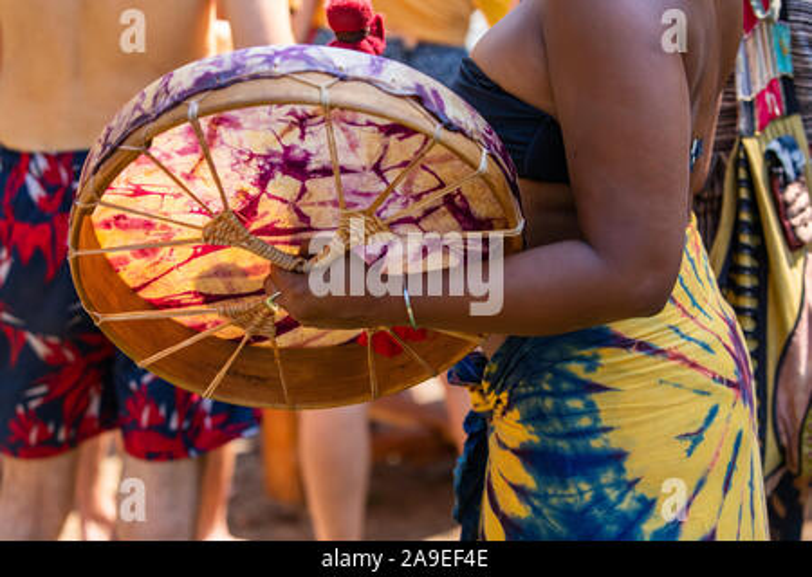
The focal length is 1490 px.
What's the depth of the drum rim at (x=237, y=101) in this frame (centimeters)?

128

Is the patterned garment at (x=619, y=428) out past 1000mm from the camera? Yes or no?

Yes

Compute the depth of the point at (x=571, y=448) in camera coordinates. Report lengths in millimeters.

1447

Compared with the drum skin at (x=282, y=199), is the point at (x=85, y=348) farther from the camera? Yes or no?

Yes

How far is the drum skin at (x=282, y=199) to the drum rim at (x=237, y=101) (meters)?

0.25

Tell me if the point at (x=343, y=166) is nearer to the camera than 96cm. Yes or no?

No

